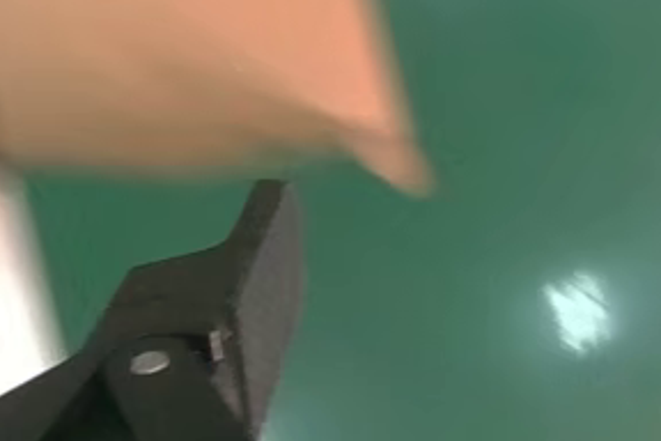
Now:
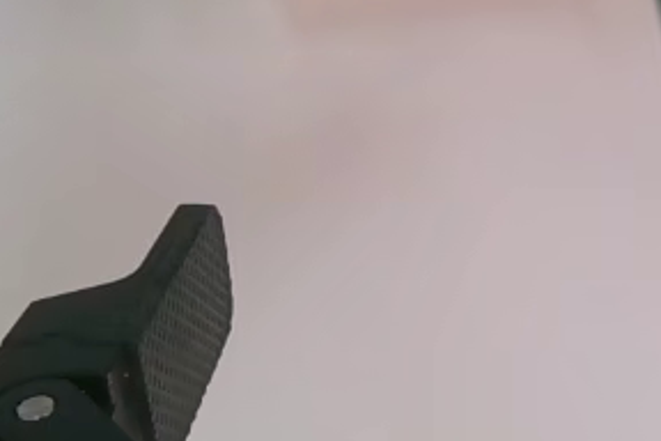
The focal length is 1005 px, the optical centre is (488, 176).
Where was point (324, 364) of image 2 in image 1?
out of view
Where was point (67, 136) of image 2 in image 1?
out of view
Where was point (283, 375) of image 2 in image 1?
out of view
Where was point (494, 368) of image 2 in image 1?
out of view
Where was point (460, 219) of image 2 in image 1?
out of view
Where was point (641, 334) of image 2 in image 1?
out of view
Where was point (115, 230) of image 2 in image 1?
out of view
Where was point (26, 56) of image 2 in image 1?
out of view
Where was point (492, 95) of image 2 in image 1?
out of view
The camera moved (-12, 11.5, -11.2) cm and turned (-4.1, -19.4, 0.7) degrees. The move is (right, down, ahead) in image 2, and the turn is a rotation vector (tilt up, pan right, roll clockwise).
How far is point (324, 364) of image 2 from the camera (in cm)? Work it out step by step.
Same point in image 1: out of view, so can't triangulate
Estimated depth ≈ 39.9 cm
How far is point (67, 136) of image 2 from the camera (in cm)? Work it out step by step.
Same point in image 1: out of view, so can't triangulate
Estimated depth ≈ 37.9 cm
